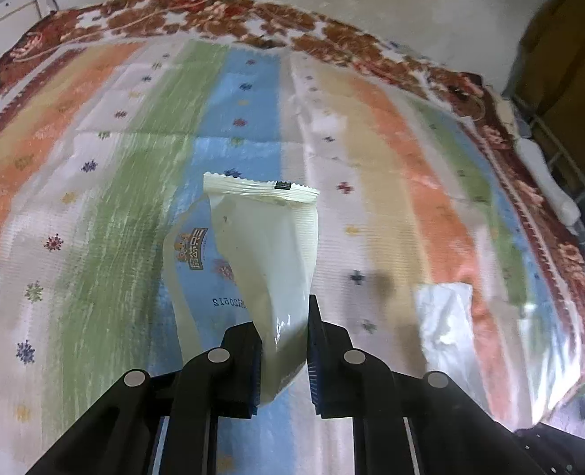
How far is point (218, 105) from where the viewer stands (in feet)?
1.270

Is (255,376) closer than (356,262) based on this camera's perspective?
Yes

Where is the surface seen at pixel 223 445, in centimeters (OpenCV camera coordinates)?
(-5.2, 16.1, 16.2)

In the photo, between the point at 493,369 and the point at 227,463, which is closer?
the point at 227,463

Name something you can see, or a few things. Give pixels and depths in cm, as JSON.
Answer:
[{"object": "striped cloth", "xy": [103, 213], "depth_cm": 23.9}, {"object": "empty snack wrapper", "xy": [263, 266], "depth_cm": 9.4}, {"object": "tissue", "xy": [446, 324], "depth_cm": 15.5}, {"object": "floral blanket", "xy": [192, 21], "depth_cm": 57.9}]

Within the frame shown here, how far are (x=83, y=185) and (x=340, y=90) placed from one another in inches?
20.75

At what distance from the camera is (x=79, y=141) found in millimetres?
279

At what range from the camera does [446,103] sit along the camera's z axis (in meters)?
0.768

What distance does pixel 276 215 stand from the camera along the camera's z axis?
10.2 cm

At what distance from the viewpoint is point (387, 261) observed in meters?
0.306

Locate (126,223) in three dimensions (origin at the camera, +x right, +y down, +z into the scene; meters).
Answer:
(-0.169, -0.014, 0.241)

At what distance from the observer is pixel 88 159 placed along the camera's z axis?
26.8cm

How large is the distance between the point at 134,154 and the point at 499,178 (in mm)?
850

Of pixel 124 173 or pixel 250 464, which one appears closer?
pixel 250 464

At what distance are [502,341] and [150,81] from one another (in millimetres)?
726

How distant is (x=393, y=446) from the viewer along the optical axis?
43mm

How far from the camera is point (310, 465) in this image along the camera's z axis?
164 millimetres

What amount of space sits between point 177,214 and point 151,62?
1.358ft
